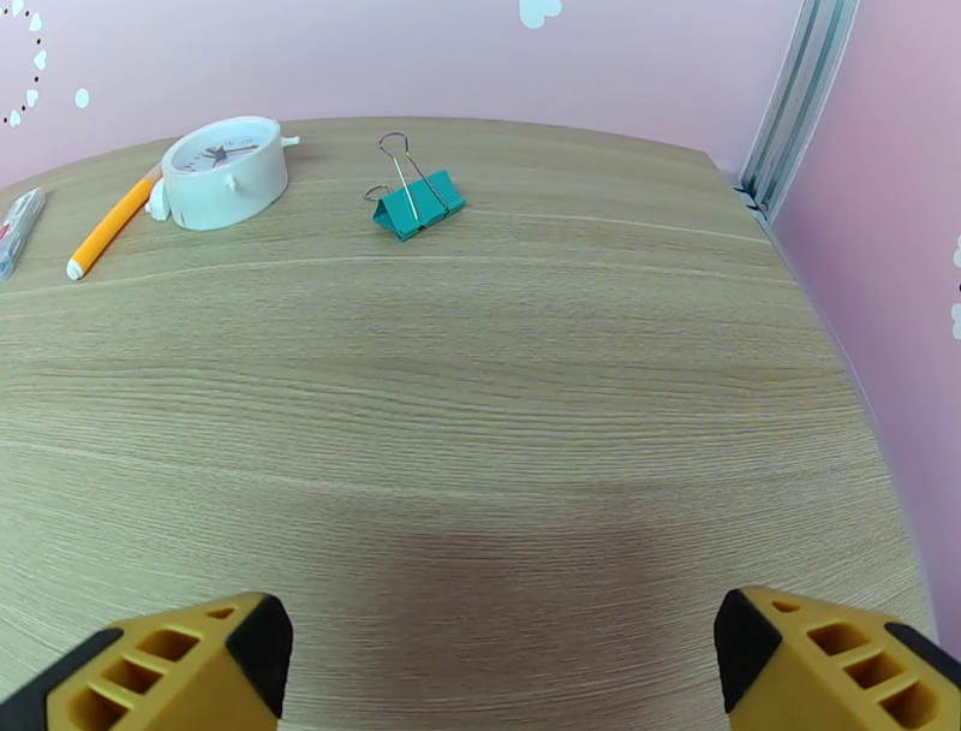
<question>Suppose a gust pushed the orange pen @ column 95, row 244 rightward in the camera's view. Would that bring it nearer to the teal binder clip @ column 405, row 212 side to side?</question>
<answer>Yes</answer>
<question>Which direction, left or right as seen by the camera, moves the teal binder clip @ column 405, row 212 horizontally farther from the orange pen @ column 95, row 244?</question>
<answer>Right</answer>
